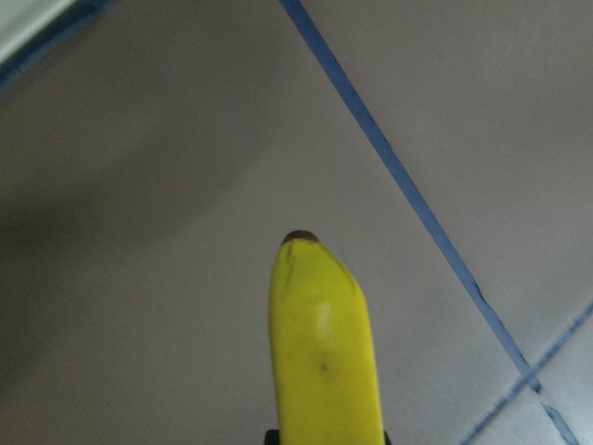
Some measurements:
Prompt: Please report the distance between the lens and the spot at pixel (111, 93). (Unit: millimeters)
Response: Around 222 mm.

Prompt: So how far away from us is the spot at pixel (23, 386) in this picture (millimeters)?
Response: Looks like 243 mm.

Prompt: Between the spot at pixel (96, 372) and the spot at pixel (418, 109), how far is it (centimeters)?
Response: Somewhere around 25.9 cm.

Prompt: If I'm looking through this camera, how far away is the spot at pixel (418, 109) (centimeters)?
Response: Roughly 28.4 cm.

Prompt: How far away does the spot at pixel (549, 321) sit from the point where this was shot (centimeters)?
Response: That's 38.1 cm.

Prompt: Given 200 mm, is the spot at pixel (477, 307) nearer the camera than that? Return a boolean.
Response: False

